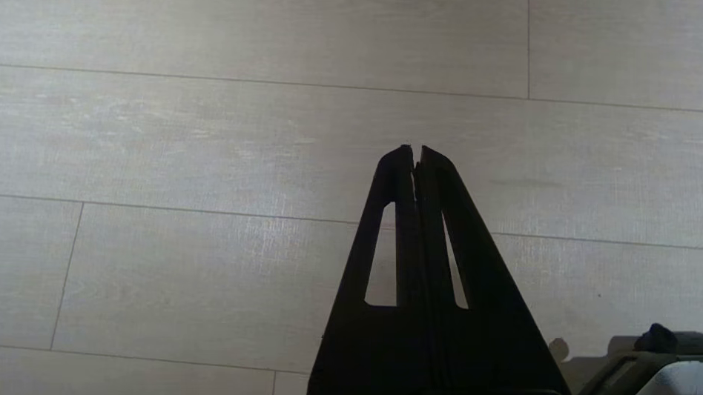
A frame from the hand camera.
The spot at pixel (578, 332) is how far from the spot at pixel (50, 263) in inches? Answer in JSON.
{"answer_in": 27.9}
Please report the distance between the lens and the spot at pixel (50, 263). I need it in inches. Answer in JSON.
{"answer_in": 26.5}
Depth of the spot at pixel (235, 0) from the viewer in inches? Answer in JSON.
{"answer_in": 29.0}
